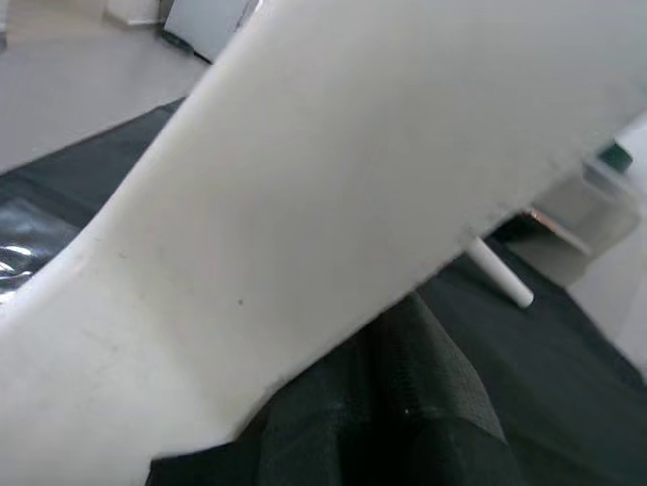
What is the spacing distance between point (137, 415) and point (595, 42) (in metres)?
0.100

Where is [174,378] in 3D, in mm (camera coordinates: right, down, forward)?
(-28, 25, 76)

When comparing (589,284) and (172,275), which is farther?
(589,284)

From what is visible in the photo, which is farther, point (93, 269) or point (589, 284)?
point (589, 284)

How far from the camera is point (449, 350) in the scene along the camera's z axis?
6.5cm

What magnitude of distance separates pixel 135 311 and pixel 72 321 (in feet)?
0.046

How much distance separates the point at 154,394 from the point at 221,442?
0.056 ft

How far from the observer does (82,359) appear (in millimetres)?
80

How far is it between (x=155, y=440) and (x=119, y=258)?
1.34 inches

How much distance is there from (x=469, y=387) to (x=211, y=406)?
44 mm

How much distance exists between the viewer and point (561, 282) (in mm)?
999

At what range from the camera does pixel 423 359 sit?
0.062 meters

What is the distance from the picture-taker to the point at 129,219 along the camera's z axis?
74 mm

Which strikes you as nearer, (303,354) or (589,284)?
(303,354)

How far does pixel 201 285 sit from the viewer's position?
0.072 meters

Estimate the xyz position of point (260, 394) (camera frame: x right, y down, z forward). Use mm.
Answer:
(-11, 26, 70)

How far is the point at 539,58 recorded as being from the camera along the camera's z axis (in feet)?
0.214

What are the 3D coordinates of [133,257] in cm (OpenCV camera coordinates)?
(-3.5, 0.3, 7.6)

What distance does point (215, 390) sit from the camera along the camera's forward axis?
0.241ft

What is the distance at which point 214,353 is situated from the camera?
73 mm
